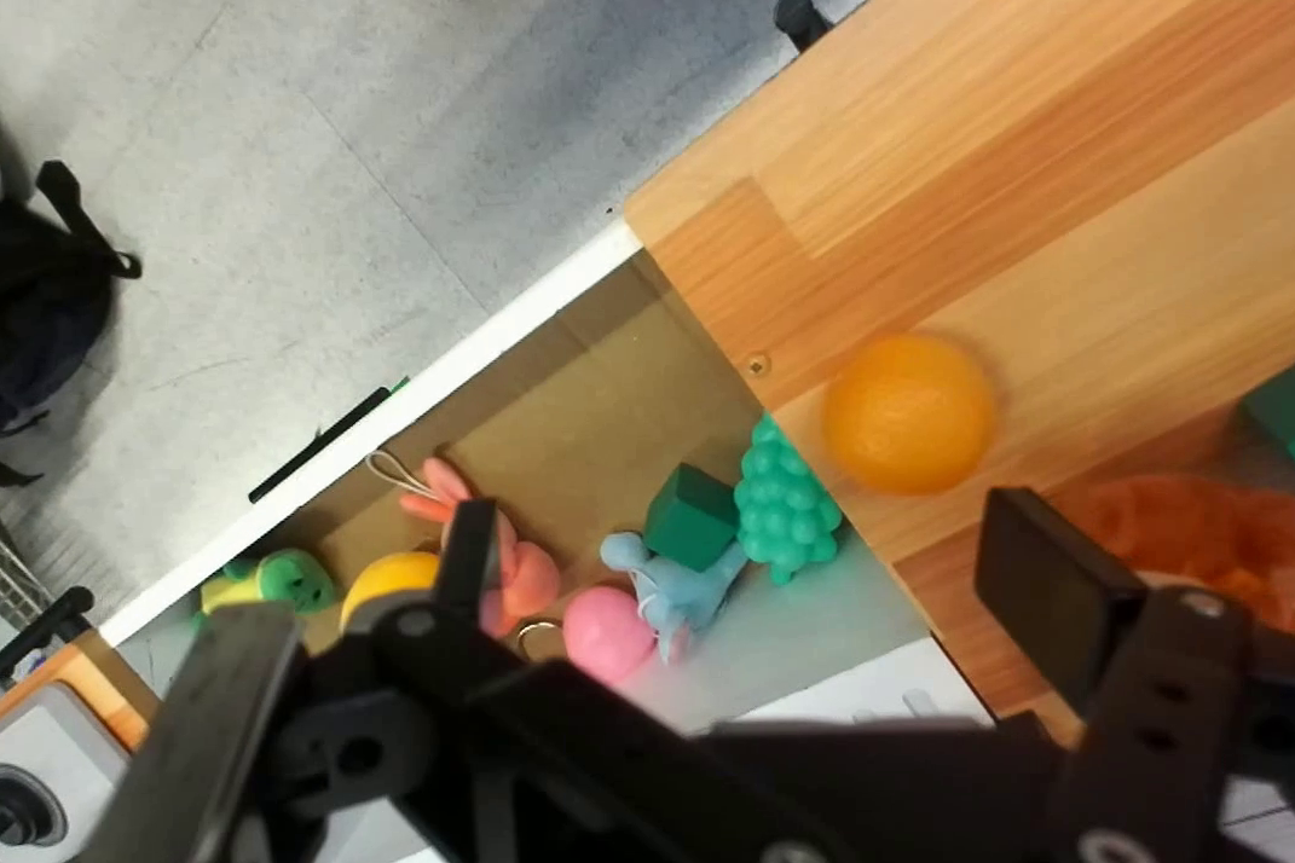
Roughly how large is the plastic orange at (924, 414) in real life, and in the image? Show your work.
True span ≈ 4.1 cm
Edges: (824, 414), (995, 414)
Apparent span = 995 - 824 = 171 px
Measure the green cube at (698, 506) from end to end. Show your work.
True span ≈ 3.8 cm
Edges: (672, 560), (713, 478)
Apparent span = √((713 - 672)² + (560 - 478)²) = 92 px
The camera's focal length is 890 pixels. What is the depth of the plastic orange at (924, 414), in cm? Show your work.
Distance from the camera = focal length · true span / apparent span = 890 · 4.1 / 171 = 21.3 cm
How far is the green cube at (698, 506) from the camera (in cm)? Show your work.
Distance from the camera = focal length · true span / apparent span = 890 · 3.8 / 92 = 36.8 cm
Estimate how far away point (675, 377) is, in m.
0.36
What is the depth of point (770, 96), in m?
0.23
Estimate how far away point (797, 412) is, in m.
0.26
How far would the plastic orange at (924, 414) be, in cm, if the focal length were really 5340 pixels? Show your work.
Distance from the camera = focal length · true span / apparent span = 5340 · 4.1 / 171 = 128.0 cm
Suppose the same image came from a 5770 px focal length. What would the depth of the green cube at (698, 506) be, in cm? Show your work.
Distance from the camera = focal length · true span / apparent span = 5770 · 3.8 / 92 = 238.3 cm
